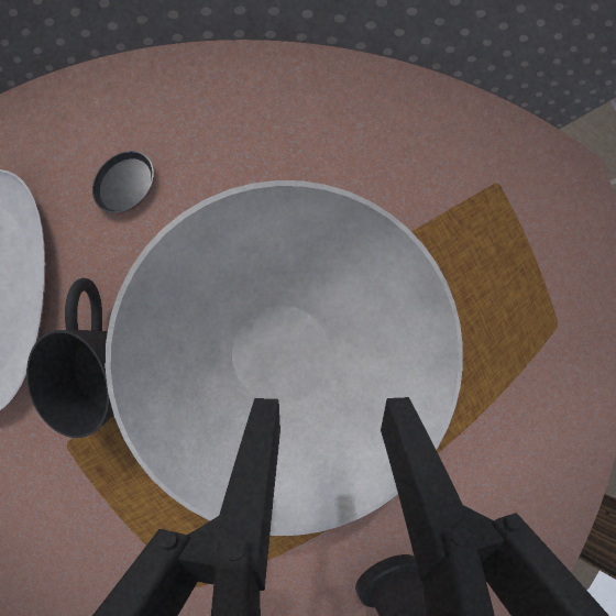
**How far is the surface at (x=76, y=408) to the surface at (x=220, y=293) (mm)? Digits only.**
161

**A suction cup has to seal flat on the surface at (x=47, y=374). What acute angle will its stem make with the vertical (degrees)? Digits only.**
88

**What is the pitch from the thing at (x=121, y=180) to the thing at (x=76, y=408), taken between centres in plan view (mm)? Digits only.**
171

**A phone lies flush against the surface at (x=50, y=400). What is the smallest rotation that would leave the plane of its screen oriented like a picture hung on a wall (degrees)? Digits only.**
2

